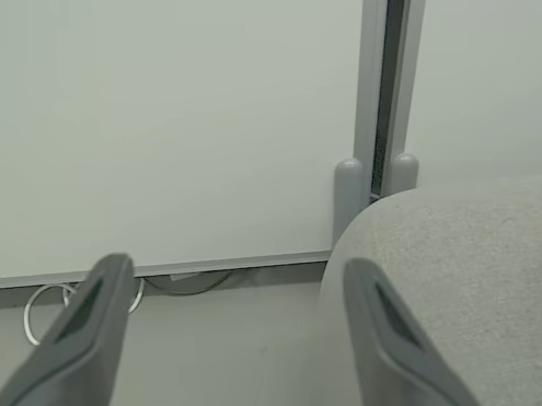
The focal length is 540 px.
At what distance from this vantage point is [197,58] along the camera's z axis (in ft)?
2.224

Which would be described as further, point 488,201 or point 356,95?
point 356,95

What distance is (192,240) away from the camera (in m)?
0.821

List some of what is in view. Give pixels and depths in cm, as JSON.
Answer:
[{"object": "seat", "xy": [532, 348], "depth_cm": 30.9}]

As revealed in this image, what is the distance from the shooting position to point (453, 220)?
43.7 centimetres

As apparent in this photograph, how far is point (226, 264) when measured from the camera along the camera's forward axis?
33.58 inches

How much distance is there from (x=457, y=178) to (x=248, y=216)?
0.314 m

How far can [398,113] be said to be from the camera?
743 mm

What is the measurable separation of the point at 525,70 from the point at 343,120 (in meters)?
0.242

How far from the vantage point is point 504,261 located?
1.245 feet

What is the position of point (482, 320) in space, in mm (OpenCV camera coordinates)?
(132, 74, 336)

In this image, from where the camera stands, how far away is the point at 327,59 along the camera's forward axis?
2.286ft

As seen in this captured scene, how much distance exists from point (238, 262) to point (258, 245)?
0.152 ft

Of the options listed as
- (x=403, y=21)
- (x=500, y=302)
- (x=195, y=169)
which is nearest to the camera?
(x=500, y=302)

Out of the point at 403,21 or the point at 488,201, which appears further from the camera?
the point at 403,21

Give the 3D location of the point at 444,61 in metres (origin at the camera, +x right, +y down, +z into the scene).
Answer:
(0.220, -0.180, 0.710)

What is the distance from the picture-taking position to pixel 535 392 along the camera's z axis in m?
0.285

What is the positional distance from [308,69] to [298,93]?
3.4 cm
